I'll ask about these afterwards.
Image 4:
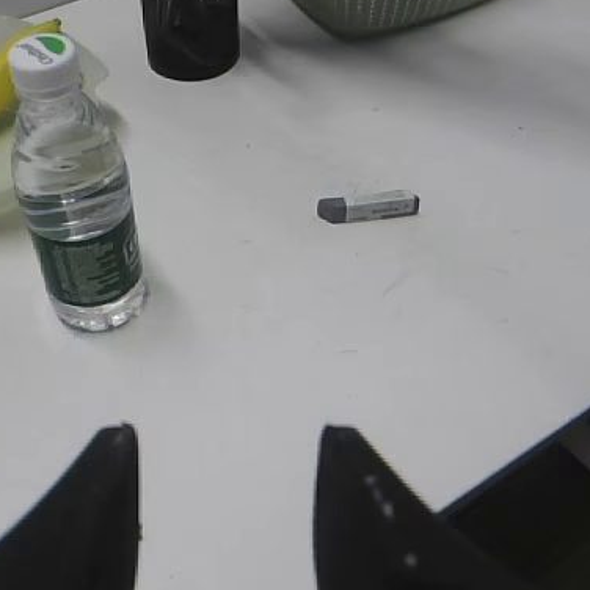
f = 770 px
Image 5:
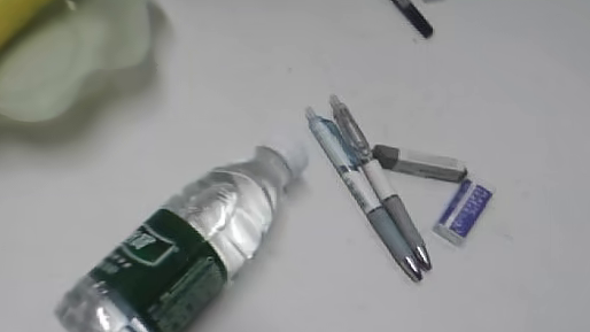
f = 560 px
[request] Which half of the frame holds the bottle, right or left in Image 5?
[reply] left
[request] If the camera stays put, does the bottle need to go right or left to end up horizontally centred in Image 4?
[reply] right
